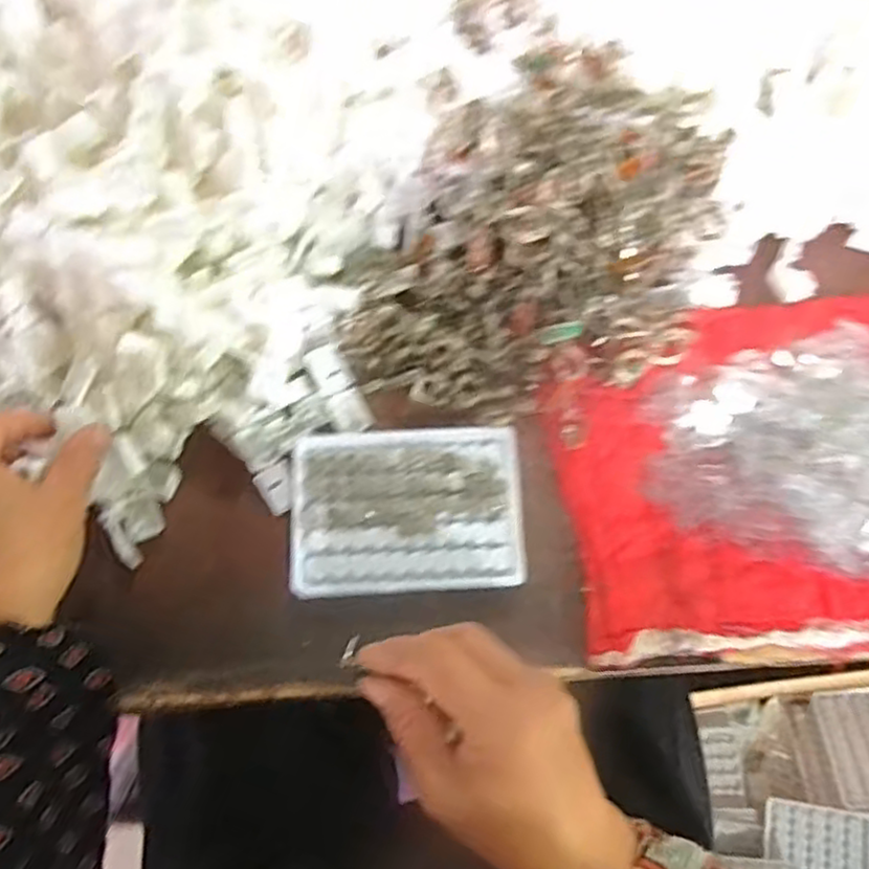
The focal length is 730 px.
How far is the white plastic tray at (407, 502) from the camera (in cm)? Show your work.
Endpoints: (289, 513), (523, 513)
True span: about 13.6 cm
Apparent span = 523 - 289 = 234 px
Distance from the camera = focal length * true span / apparent span = 730 * 13.6 / 234 = 42.4 cm
